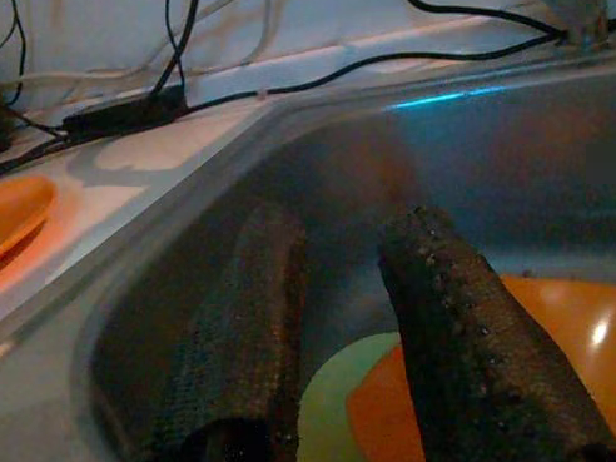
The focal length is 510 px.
the surface at <36, 391> depth value	6.8 inches
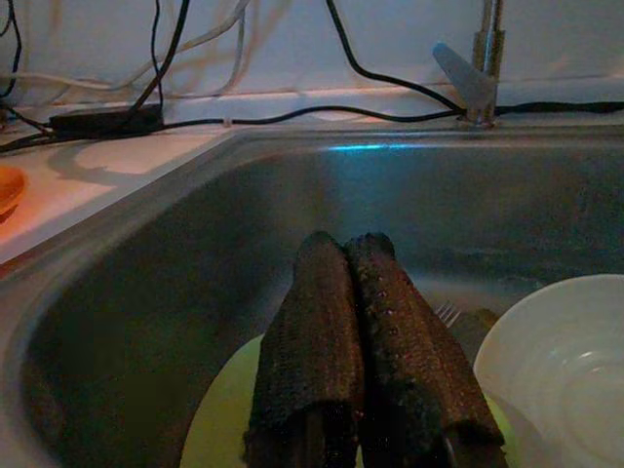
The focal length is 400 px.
the faucet at <478, 72> depth value	14.1 inches
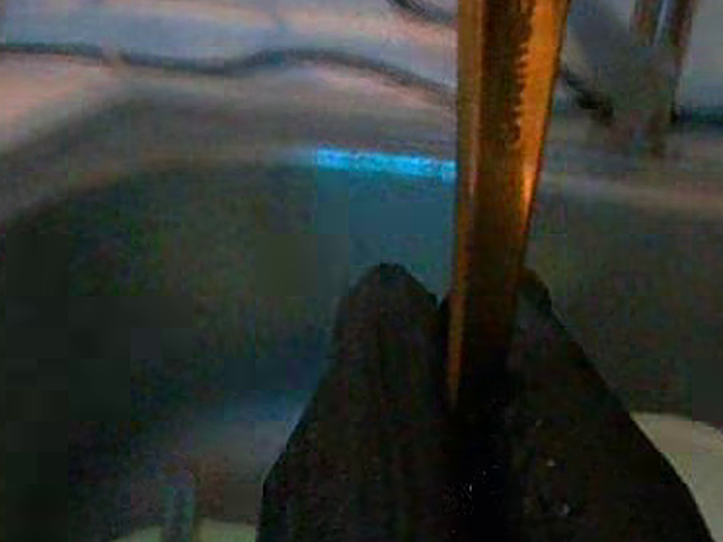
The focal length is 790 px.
the thin golden utensil at <507, 32> depth value	2.3 inches
